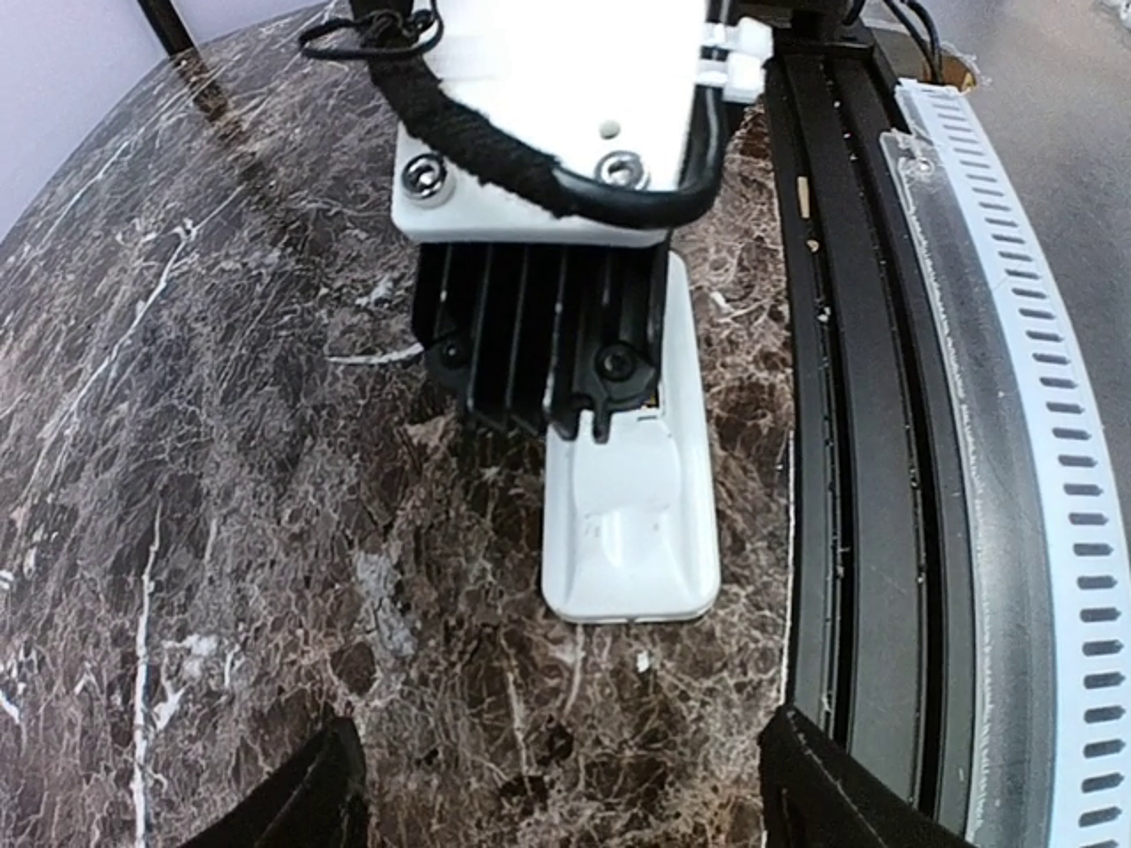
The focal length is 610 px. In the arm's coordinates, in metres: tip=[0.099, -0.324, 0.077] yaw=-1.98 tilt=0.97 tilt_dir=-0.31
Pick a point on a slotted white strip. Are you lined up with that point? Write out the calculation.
Slotted white strip: pixel (1070, 463)
Where the gripper would land if lowered vertically: (600, 750)
Offset right in the image ≈ 0.171 m
Offset up in the image ≈ 0.066 m
Image right, in the arm's axes = (cos(yaw), sin(yaw)) = (cos(-1.98), sin(-1.98)) = (-0.398, -0.917)
Image up, in the arm's axes = (-sin(yaw), cos(yaw)) = (0.917, -0.398)
Move = offset right × image right + offset up × image up = 0.171 × (-0.398, -0.917) + 0.066 × (0.917, -0.398) = (-0.008, -0.183) m
Target = tip + move = (0.099, -0.324) + (-0.008, -0.183) = (0.091, -0.507) m
Distance to move = √((-0.008)² + (-0.183)²) = 0.183 m
Lined up (within 0.02 m)? 0.183 ≥ 0.02, so no
